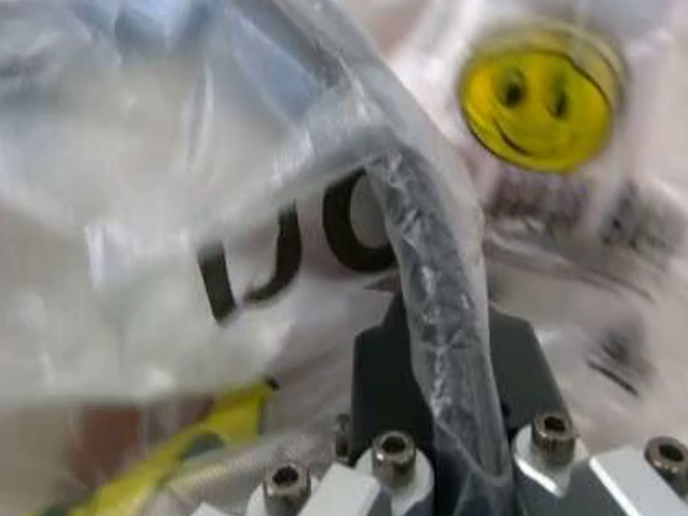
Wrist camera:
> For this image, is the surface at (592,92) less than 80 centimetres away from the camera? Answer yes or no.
Yes.
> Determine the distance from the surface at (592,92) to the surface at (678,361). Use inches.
5.5 inches.
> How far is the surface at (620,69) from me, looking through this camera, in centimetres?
33.3 centimetres.
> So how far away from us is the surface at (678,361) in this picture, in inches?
12.7 inches.
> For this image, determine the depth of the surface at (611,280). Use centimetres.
36.1 centimetres.
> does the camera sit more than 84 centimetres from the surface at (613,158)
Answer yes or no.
No.
